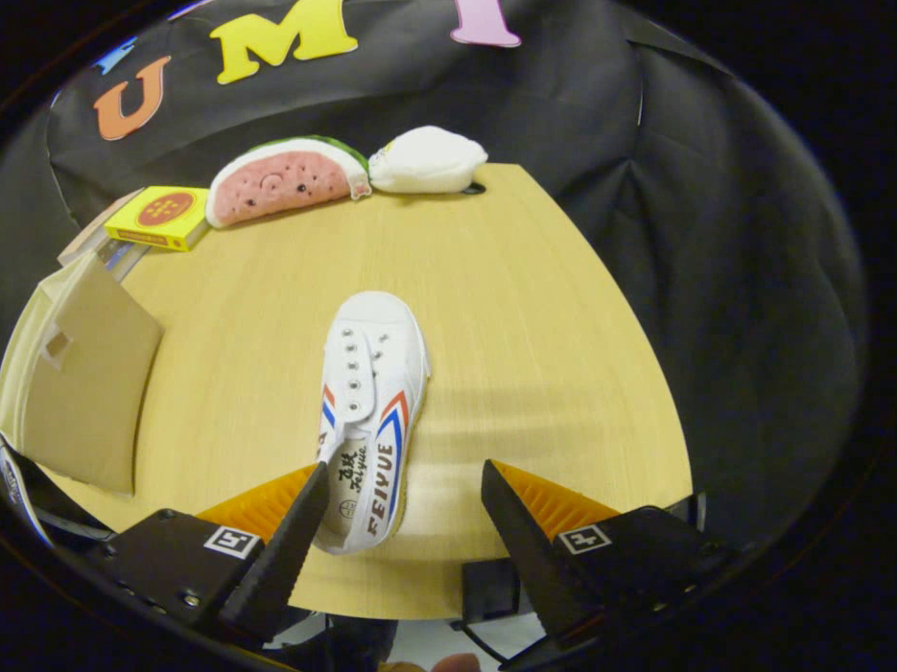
Question: would the white canvas shoe be more than 0.03m across
(Y/N)
Answer: Y

Question: Need the farther of the white canvas shoe and the white plush dumpling from the camera. Tell me briefly.
Answer: The white plush dumpling is farther.

Question: How far is the white canvas shoe at pixel column 376, row 361 away from the white plush dumpling at pixel column 427, row 162? Tell me briefly.
Answer: approx 0.364m

